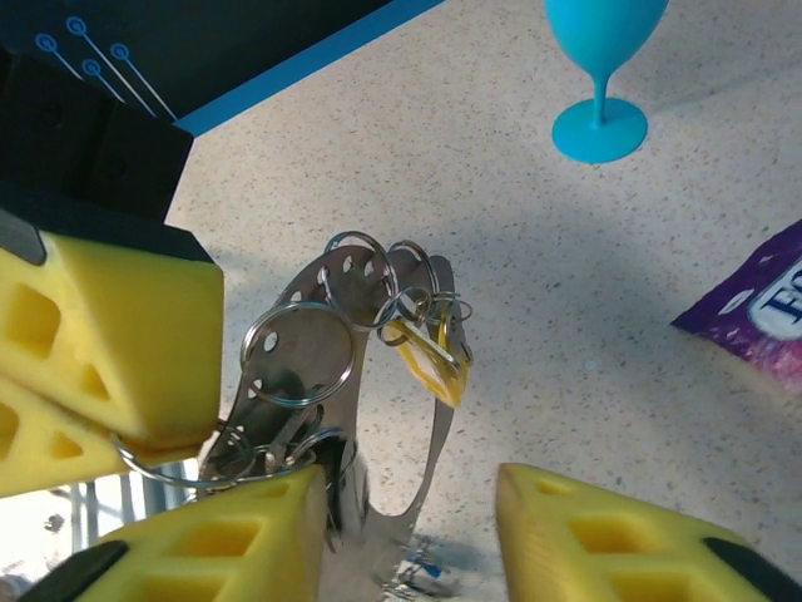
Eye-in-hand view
Question: how far should the hand go to the side and up or down to be in front of the small blue-tagged key located at x=422, y=575
A: right: 1 centimetre / up: 19 centimetres
B: right: 1 centimetre / down: 19 centimetres
Answer: B

Question: How far off is the purple snack packet located at x=752, y=315 from whoever took this picture?
A: 28 centimetres
B: 12 centimetres
C: 43 centimetres
D: 19 centimetres
Answer: A

Question: What lateral offset do the fingertips have to make up to be aligned with the blue goblet located at x=603, y=50?
A: left: 13 centimetres
B: right: 13 centimetres
Answer: B

